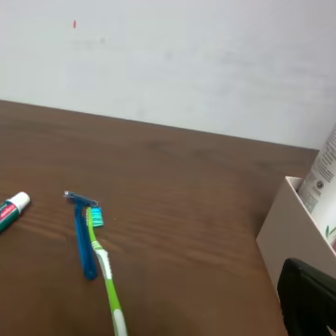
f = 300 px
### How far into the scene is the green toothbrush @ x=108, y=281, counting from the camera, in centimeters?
27.3 centimeters

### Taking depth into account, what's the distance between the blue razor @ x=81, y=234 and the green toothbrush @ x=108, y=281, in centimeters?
6.7 centimeters

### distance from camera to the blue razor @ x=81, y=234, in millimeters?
317 millimeters

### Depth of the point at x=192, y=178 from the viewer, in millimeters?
469 millimeters

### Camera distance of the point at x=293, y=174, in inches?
21.1 inches

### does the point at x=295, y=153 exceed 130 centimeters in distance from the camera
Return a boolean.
False

